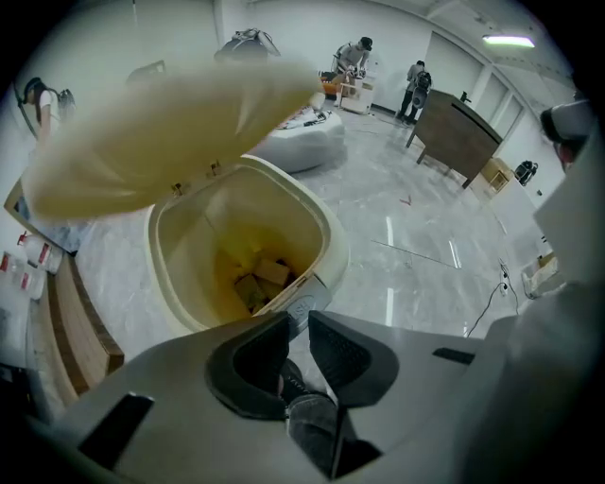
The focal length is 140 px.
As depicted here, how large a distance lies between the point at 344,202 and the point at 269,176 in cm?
61.6

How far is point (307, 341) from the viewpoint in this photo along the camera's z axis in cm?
43.1

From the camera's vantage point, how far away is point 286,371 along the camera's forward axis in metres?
0.33

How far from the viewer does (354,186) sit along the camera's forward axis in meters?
0.80

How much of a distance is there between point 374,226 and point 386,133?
1.77 m

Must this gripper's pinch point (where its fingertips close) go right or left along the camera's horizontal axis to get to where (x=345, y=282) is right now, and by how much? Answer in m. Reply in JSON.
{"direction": "right", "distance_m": 0.166}

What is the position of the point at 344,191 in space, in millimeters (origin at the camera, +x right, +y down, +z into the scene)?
(254, -301, 771)

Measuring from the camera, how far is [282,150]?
65.1 cm

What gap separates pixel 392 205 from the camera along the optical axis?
748 mm

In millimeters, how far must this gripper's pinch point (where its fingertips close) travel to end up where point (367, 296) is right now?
486

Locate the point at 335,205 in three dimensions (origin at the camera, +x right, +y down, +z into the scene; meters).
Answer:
(0.180, -0.197, 0.713)

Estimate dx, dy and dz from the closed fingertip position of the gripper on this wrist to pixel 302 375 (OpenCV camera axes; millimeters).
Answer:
(1, 388, 263)

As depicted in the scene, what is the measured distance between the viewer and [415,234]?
25.76 inches

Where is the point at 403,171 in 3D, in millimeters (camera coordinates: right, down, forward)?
(865, -607, 970)

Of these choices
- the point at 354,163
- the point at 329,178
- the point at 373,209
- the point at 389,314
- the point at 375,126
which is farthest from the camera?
the point at 375,126

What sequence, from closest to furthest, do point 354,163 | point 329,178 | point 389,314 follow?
point 389,314
point 329,178
point 354,163

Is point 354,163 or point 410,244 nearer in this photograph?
point 410,244

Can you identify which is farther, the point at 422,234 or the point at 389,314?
the point at 422,234

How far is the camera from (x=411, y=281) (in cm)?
53.0

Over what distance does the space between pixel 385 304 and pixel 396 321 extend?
0.08m

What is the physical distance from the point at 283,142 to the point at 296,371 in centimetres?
94.7

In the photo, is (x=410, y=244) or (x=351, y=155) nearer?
(x=410, y=244)

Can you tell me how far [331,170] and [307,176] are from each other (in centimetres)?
18.1

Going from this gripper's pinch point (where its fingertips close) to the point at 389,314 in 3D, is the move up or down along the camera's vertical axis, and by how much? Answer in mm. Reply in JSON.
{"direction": "down", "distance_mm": 221}

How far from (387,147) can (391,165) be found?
416 mm

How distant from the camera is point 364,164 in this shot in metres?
0.94

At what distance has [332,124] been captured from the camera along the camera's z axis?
27.45 inches
